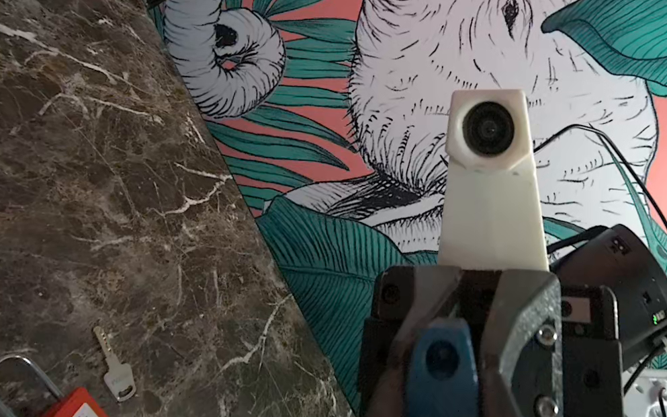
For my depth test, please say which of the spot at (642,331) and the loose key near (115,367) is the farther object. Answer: the loose key near (115,367)
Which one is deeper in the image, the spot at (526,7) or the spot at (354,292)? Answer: the spot at (354,292)
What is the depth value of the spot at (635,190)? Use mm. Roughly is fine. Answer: approximately 617 mm
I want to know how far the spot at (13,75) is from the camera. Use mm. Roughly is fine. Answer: approximately 433 mm
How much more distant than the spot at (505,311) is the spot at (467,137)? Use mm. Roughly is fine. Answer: approximately 43 mm
